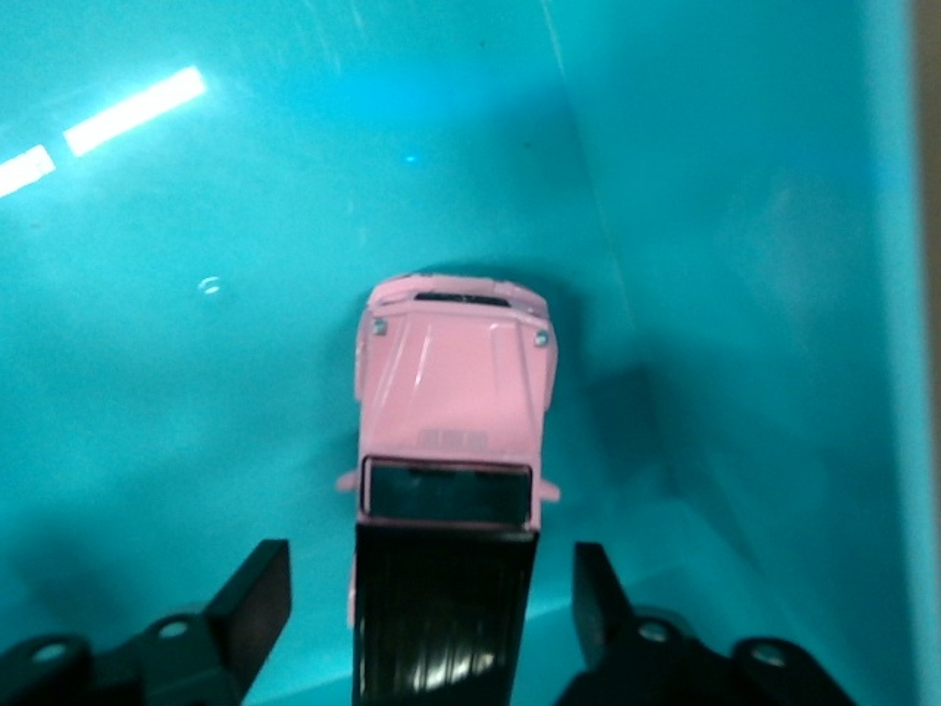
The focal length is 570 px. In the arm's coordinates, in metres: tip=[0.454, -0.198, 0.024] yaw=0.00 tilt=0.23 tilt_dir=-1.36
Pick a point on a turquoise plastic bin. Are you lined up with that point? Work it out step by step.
Turquoise plastic bin: pixel (691, 169)
Going straight down, the gripper lands at: (436, 562)
Error right in the image ≈ 0.050 m
Error up in the image ≈ 0.108 m
Image right, in the arm's axes = (cos(yaw), sin(yaw)) = (cos(0.00), sin(0.00)) = (1.000, 0.000)
Image up, in the arm's axes = (-sin(yaw), cos(yaw)) = (0.000, 1.000)
Move = error right × image right + error up × image up = 0.050 × (1.000, 0.000) + 0.108 × (0.000, 1.000) = (0.050, 0.108) m
Target = tip + move = (0.454, -0.198) + (0.050, 0.108) = (0.504, -0.090) m
Distance to move = √(0.050² + 0.108²) = 0.119 m
Lined up (within 0.02 m)? 0.119 ≥ 0.02, so no
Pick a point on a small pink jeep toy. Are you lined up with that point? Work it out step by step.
Small pink jeep toy: pixel (456, 352)
Going straight down, the gripper lands at: (436, 562)
Error right in the image ≈ 0.007 m
Error up in the image ≈ 0.066 m
Image right, in the arm's axes = (cos(yaw), sin(yaw)) = (cos(0.00), sin(0.00)) = (1.000, 0.000)
Image up, in the arm's axes = (-sin(yaw), cos(yaw)) = (0.000, 1.000)
Move = error right × image right + error up × image up = 0.007 × (1.000, 0.000) + 0.066 × (0.000, 1.000) = (0.007, 0.066) m
Target = tip + move = (0.454, -0.198) + (0.007, 0.066) = (0.461, -0.132) m
Distance to move = √(0.007² + 0.066²) = 0.066 m
Lined up (within 0.02 m)? 0.066 ≥ 0.02, so no
